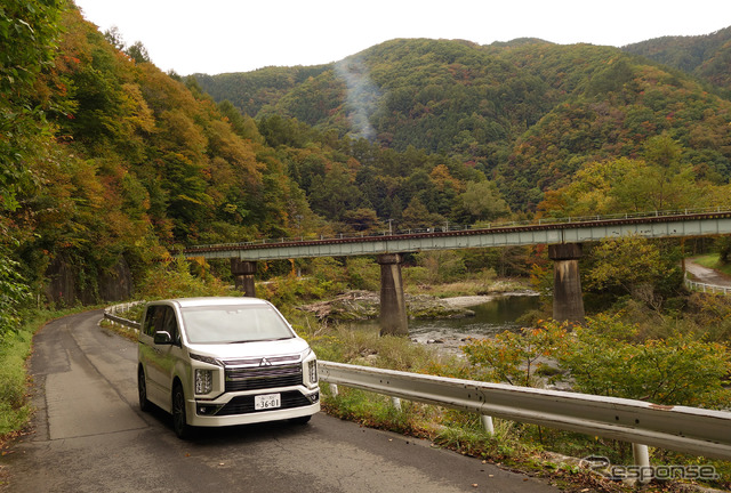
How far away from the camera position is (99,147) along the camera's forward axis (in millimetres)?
47000

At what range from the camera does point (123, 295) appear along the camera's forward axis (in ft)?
163

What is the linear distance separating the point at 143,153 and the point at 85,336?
36649mm

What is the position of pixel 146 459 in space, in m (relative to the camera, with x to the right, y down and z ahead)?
(-2.90, 2.82, 7.04)

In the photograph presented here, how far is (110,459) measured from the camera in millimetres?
7168

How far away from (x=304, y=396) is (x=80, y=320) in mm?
32417

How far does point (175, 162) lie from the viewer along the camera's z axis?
63.5 m

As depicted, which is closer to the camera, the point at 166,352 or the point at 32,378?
the point at 166,352

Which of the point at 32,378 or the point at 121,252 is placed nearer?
the point at 32,378

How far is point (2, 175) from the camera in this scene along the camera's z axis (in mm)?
7699

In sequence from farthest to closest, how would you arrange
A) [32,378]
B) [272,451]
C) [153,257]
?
[153,257], [32,378], [272,451]

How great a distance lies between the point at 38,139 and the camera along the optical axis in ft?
27.5

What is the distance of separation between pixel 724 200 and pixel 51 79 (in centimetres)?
6594

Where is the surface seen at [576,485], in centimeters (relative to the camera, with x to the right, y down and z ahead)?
(207, 235, 521)

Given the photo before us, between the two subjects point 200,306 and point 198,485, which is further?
point 200,306

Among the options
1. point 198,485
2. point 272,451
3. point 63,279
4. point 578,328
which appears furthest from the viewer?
point 63,279

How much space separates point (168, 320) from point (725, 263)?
199 feet

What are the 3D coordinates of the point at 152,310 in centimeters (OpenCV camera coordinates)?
(-409, 124, 1022)

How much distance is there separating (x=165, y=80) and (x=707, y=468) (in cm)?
7403

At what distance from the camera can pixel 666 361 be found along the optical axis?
9.37 metres

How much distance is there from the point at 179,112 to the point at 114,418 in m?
61.7

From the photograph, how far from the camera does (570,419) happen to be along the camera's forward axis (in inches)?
225

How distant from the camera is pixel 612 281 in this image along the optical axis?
4275cm
